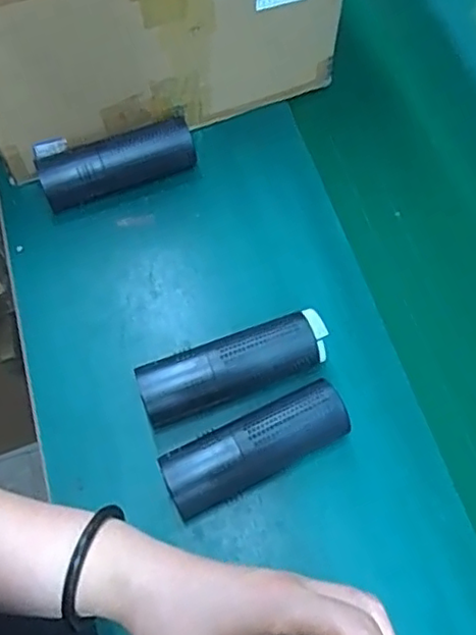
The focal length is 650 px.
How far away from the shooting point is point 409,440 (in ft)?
1.960

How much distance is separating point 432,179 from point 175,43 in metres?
0.314

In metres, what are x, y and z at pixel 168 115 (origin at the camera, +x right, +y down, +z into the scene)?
(-0.075, -0.218, 0.698)

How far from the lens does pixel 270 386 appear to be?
0.610 metres

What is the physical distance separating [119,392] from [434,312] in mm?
337

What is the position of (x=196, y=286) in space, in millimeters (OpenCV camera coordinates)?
(-42, -32, 668)

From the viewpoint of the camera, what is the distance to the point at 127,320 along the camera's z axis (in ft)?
2.129

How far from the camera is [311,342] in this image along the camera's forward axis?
59.1 centimetres

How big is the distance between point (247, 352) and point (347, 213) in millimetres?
216

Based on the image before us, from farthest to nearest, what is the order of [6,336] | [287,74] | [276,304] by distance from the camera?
[6,336] > [287,74] > [276,304]

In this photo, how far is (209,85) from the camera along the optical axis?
26.95 inches

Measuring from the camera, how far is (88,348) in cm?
63.9

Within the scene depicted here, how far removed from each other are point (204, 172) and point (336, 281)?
198 millimetres

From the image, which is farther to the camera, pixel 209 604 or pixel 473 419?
pixel 473 419

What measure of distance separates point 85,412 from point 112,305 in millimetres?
107

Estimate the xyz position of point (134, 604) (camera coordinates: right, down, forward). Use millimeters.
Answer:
(-49, 135, 315)

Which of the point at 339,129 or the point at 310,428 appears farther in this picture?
the point at 339,129

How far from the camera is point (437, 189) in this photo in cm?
71.4

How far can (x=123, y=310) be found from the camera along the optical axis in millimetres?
652

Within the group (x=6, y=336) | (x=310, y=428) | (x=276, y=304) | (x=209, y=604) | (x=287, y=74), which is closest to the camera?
(x=209, y=604)

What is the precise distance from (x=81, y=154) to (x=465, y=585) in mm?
550

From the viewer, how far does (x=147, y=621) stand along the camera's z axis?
12.21 inches
